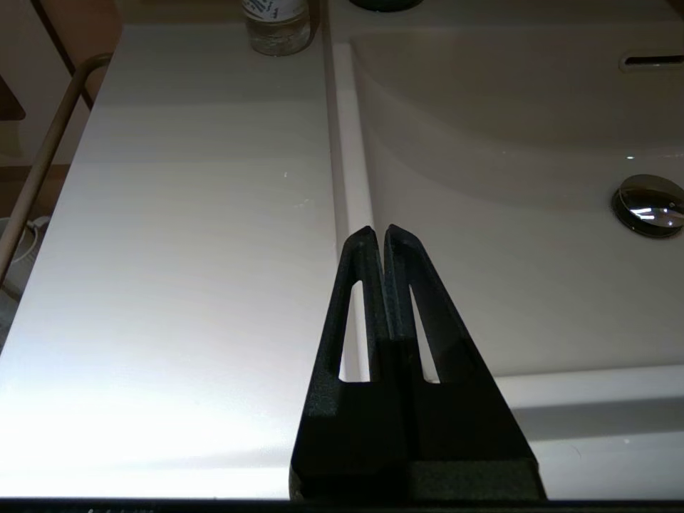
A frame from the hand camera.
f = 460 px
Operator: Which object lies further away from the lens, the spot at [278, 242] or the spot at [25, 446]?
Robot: spot at [278, 242]
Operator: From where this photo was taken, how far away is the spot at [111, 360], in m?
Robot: 0.276
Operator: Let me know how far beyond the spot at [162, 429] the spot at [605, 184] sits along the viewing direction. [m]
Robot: 0.228
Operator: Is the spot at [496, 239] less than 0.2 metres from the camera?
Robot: No.
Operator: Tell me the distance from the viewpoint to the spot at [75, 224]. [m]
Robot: 0.336
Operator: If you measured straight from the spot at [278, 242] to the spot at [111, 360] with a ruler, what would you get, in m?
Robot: 0.133
